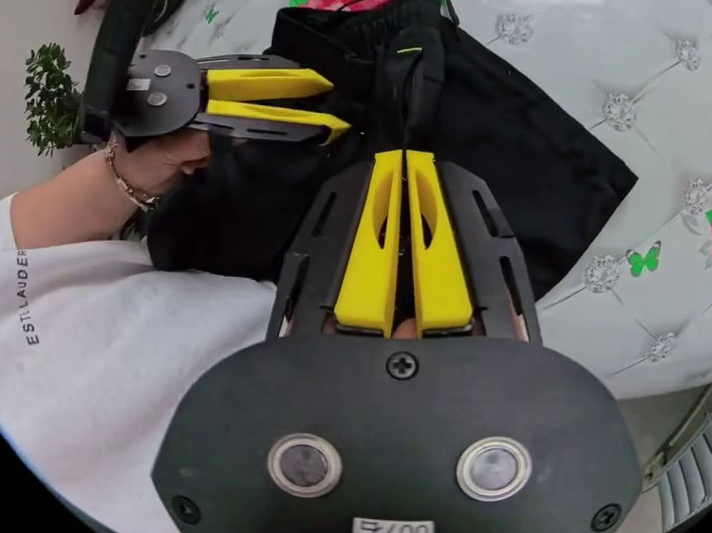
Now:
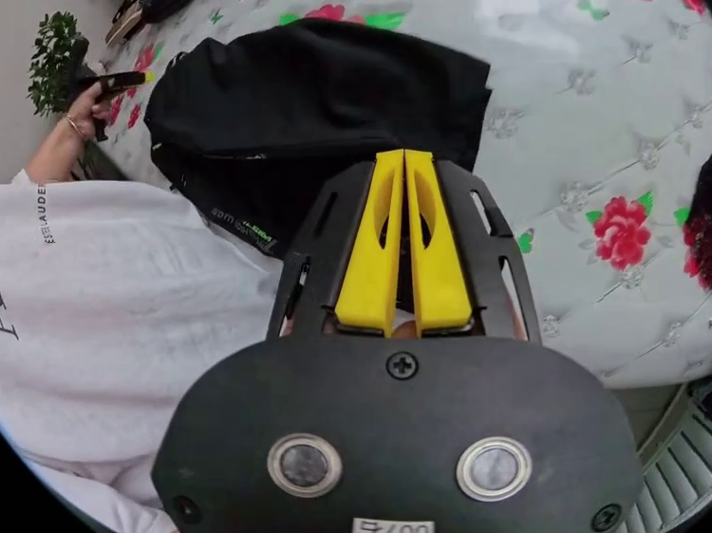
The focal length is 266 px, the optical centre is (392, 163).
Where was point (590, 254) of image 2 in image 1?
[707, 258]
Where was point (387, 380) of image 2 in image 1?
on the gripper
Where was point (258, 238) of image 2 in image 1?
hidden
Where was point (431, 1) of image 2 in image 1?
out of view
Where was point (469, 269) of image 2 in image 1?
on the gripper
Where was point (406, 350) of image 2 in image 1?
on the gripper
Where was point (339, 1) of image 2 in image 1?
out of view
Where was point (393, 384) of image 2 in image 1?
on the gripper
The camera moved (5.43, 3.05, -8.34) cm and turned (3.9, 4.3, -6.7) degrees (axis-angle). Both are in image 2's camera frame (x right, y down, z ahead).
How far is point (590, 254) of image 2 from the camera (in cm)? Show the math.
Match in image 1: (707, 258)
Lens distortion: too large to triangulate
Depth by eye ≈ 21.5 cm
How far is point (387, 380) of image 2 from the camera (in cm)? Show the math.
Match in image 1: it moves with the camera, so can't triangulate
Depth by eye ≈ 4.2 cm
